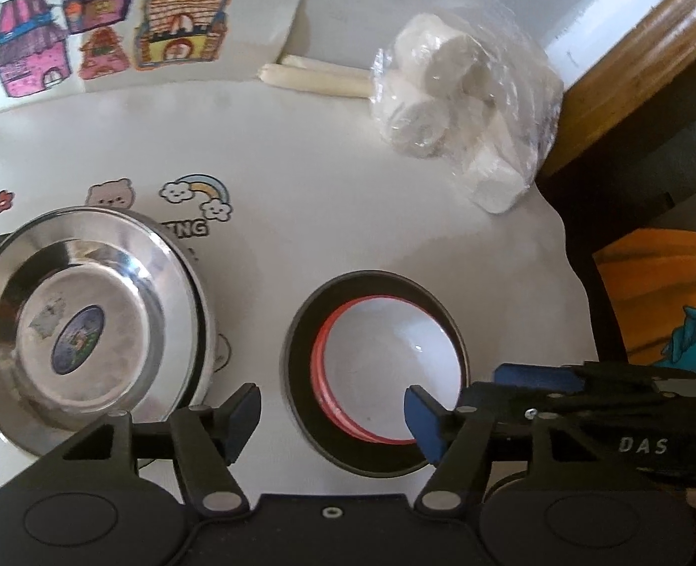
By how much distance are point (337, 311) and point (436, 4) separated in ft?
1.11

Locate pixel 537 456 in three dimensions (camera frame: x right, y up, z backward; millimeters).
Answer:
(43, -38, -69)

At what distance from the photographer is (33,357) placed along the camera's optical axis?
0.17 m

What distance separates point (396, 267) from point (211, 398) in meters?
0.18

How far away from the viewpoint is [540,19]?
0.33 m

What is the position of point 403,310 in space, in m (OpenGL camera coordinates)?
(0.035, -0.017, -0.233)

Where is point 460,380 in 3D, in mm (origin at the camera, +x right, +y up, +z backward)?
(70, -59, -217)

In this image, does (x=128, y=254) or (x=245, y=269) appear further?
(x=245, y=269)

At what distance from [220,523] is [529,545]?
49 mm

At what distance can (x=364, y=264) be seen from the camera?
0.998 ft

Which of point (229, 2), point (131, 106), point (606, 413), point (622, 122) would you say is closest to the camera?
point (606, 413)

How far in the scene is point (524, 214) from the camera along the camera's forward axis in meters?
0.42

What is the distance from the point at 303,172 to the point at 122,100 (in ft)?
0.63

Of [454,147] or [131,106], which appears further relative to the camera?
[454,147]

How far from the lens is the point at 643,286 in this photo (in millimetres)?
532

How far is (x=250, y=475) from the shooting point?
210 millimetres

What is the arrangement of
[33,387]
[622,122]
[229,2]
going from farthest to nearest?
1. [622,122]
2. [229,2]
3. [33,387]

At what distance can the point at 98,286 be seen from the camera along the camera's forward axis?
0.21 metres

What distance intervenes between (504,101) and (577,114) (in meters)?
0.20

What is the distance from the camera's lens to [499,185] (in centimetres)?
33.9

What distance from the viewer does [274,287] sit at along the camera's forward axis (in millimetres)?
266

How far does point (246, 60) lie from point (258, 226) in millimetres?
184

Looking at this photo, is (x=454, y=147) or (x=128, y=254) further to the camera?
(x=454, y=147)
